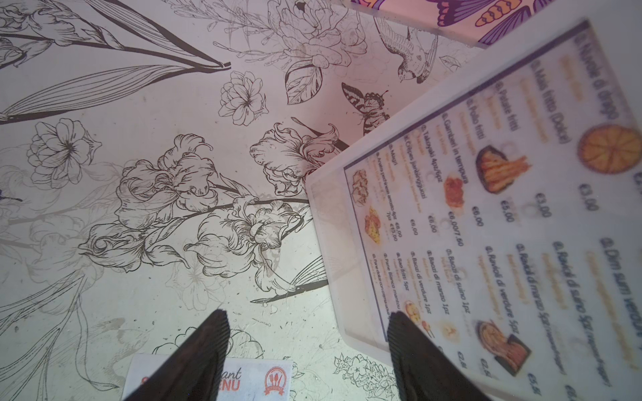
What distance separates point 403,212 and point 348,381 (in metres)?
0.186

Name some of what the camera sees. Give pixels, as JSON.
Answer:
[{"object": "clear acrylic holder", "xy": [330, 243]}]

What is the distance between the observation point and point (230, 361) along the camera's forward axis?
0.687ft

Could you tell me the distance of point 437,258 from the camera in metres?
0.132

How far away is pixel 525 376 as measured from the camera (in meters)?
0.102

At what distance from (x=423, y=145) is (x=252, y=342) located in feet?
0.717

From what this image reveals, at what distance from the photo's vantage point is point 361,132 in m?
0.291

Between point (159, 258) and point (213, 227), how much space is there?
5.3 centimetres

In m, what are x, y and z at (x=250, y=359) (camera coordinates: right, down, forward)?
(-0.056, 0.145, 0.213)

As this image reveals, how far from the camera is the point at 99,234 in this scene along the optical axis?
20.6cm

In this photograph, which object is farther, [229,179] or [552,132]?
[229,179]

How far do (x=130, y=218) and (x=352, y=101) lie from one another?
0.278m

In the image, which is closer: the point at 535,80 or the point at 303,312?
the point at 535,80

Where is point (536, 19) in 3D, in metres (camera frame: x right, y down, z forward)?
(0.091, -0.066, 0.090)

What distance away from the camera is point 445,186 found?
0.125 meters

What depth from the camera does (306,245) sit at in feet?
0.809

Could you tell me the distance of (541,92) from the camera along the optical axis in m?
0.090

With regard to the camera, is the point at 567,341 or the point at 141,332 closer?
the point at 567,341
